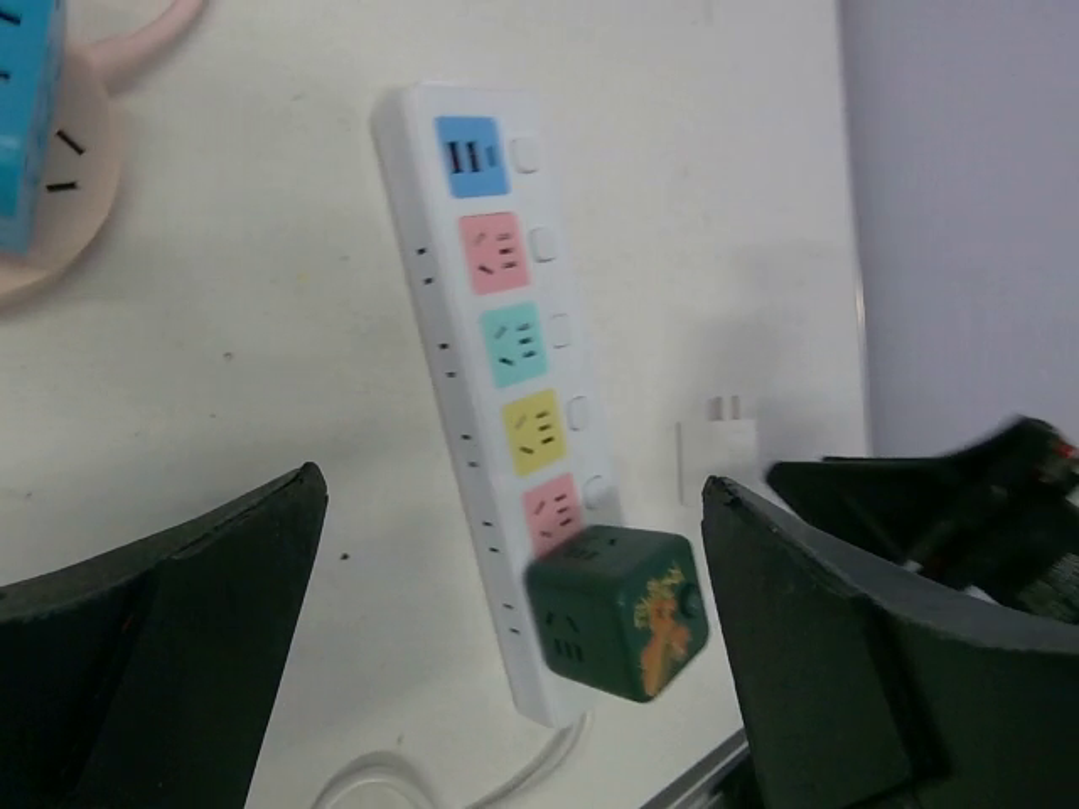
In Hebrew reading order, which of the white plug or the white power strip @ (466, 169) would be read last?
the white power strip

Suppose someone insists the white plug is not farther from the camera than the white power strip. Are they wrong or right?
wrong

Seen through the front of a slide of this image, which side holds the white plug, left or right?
right

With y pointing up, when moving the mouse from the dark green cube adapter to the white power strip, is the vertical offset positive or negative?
positive

